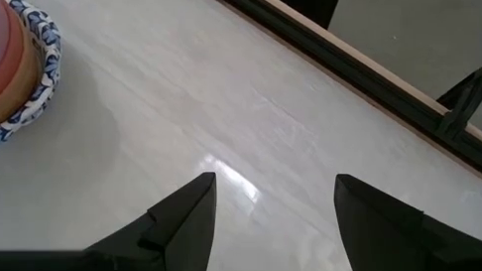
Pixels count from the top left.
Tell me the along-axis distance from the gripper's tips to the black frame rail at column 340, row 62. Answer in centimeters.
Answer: 28.5 cm
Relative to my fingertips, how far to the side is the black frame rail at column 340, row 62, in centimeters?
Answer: Right by 10.2 cm
